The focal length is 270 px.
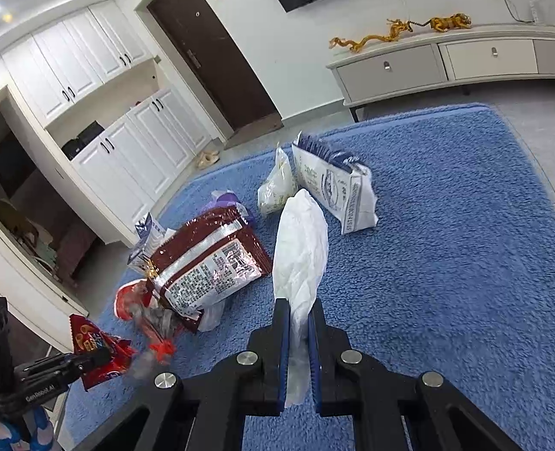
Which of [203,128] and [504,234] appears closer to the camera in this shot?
[504,234]

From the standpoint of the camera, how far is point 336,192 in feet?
0.737

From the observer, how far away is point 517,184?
153 mm

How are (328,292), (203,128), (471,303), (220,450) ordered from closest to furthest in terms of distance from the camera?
(220,450) → (471,303) → (328,292) → (203,128)

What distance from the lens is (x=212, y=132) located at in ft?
9.258

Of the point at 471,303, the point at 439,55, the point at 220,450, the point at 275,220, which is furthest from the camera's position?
the point at 439,55

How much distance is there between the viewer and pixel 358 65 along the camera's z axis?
120.5cm

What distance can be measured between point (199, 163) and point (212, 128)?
52.4 centimetres

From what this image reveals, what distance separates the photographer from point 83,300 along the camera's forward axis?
2.125 m

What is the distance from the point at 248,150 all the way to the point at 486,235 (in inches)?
84.65

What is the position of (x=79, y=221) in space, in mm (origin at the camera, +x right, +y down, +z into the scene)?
(-2658, -94, 2811)

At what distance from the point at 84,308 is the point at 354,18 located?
2.982 meters

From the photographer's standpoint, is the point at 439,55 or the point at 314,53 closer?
the point at 439,55

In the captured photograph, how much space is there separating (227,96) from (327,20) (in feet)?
5.280

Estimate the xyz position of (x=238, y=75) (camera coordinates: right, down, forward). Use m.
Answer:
(-0.425, -1.538, 2.380)

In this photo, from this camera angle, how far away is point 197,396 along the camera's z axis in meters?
0.061

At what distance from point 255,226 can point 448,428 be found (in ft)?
0.922

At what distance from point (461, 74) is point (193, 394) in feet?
5.332

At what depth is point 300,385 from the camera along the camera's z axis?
99 mm

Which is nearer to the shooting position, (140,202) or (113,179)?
(113,179)

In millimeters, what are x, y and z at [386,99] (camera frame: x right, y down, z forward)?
(693, -830, 1477)

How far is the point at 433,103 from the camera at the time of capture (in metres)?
1.226

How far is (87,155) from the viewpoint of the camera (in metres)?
1.717
